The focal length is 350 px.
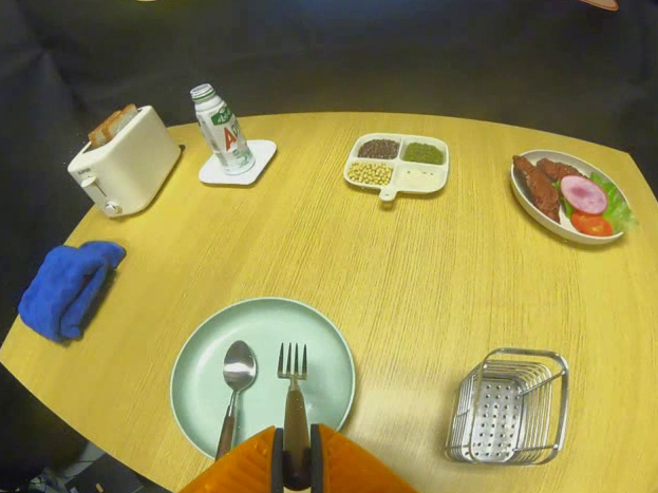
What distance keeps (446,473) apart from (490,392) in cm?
9.8

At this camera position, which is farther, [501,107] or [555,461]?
[501,107]

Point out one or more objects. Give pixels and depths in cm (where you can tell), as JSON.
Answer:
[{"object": "steel fork", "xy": [294, 397]}, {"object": "wooden desk", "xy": [409, 260], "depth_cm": 41.2}, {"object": "round pale-green plate", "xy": [203, 386], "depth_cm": 32.9}]

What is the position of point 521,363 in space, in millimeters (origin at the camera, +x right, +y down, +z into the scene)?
(168, 106, 247)

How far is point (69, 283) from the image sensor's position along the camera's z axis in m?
0.401

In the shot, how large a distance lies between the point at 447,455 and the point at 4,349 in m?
0.766

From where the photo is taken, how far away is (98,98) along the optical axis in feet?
2.662

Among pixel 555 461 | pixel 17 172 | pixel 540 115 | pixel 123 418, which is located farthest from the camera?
pixel 17 172

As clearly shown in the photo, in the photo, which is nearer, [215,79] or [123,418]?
[123,418]

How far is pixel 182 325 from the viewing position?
39.9 centimetres

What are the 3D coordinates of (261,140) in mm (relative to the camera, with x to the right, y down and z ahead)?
(-128, -246, 655)

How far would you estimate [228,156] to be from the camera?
57.3 cm

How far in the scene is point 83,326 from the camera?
16.69 inches

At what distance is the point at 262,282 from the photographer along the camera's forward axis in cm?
42.6

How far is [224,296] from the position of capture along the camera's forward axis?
1.380 feet

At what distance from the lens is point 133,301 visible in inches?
17.39

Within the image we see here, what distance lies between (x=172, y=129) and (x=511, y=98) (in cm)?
83.6

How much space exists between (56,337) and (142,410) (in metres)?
0.207
